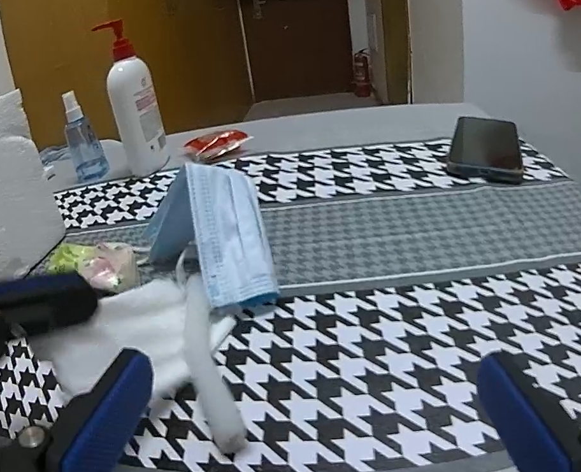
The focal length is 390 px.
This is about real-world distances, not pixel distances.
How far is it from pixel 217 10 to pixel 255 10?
84.2cm

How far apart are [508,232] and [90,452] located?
0.286 metres

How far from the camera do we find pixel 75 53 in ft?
4.270

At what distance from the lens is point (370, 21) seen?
308.1 cm

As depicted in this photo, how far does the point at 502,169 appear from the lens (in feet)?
1.048

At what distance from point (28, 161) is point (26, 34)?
5.020 ft

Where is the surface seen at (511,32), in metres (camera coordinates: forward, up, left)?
(1.058, 0.713, -0.754)

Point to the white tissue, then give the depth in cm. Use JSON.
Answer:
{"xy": [135, 323], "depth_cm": 20.4}

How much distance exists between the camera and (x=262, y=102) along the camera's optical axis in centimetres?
387.1

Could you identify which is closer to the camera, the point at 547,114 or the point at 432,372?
the point at 432,372

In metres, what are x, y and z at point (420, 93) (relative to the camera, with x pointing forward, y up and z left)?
(1.819, 0.730, -0.652)

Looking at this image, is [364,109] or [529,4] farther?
[529,4]

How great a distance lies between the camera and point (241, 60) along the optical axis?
343.0 centimetres

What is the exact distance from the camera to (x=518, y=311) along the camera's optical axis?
0.194m

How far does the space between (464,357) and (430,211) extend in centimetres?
14.6

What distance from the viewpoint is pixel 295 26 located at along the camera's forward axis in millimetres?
3442

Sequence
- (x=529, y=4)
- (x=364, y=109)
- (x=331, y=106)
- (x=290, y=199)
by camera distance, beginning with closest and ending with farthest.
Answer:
(x=290, y=199) < (x=364, y=109) < (x=529, y=4) < (x=331, y=106)

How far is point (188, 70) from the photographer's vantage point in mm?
2102
